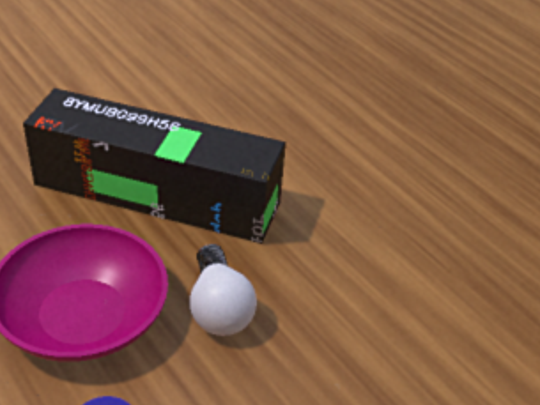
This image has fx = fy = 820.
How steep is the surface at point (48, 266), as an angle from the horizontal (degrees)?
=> approximately 36°
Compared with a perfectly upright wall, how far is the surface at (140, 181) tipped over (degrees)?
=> approximately 0°
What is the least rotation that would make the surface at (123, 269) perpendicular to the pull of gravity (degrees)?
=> approximately 34°
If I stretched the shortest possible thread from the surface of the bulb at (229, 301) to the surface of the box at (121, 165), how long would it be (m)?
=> approximately 0.026 m
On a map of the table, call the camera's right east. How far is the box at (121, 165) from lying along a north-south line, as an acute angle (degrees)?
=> approximately 76°
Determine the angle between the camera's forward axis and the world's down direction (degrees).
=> approximately 48°
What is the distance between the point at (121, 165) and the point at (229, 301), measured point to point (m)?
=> approximately 0.104 m
